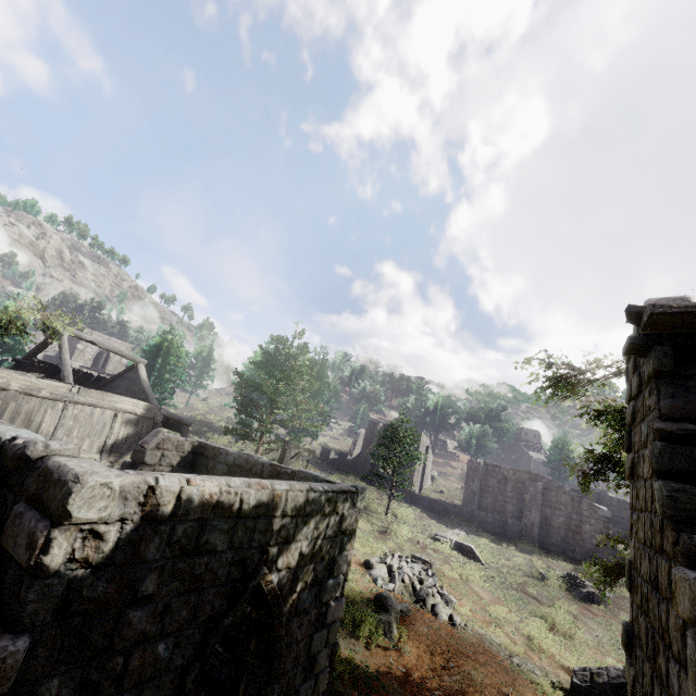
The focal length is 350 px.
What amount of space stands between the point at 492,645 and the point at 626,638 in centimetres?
1078

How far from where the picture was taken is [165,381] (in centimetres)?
3161

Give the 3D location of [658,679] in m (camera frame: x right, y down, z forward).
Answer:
(3.30, 3.52, 3.70)

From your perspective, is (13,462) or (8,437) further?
(8,437)

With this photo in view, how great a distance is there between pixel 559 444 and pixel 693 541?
194 ft

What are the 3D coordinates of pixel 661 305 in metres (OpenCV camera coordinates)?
(3.51, -0.48, 3.89)

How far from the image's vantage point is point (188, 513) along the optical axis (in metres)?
4.17

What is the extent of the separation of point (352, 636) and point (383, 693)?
5.83 ft

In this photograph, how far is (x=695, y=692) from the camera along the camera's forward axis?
253cm

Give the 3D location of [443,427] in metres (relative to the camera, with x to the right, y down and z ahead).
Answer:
(19.93, 16.74, 72.88)

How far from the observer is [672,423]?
4.15 meters

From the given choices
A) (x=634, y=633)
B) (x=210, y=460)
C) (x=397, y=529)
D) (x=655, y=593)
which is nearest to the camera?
(x=655, y=593)

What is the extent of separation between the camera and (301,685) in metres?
6.24

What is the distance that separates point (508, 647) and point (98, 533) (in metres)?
16.2

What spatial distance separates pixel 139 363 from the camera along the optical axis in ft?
78.5

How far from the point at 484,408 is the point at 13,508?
78.6m

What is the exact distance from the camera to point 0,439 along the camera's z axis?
419 centimetres

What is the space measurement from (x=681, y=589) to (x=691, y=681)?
0.64m

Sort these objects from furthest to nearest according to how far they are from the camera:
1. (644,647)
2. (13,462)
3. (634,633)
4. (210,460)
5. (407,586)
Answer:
1. (407,586)
2. (210,460)
3. (634,633)
4. (644,647)
5. (13,462)

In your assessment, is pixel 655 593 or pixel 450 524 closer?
pixel 655 593

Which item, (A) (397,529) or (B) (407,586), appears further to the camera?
(A) (397,529)

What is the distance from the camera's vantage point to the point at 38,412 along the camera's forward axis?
52.6ft

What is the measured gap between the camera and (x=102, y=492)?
3346 mm
